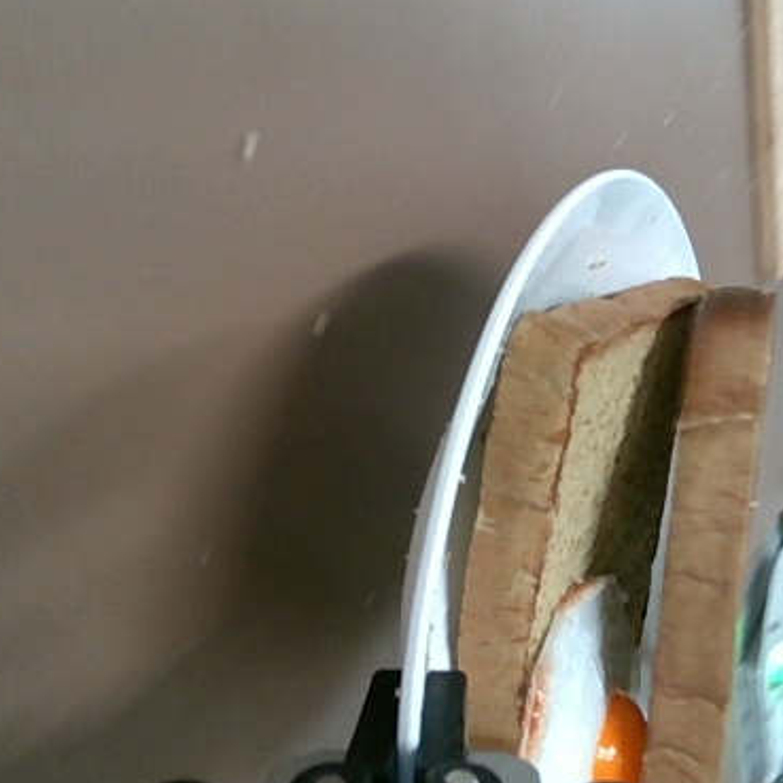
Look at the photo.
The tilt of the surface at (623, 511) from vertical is 82°.
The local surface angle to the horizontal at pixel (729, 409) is 63°.
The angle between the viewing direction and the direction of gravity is 53°.
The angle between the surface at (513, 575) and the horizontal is 75°.
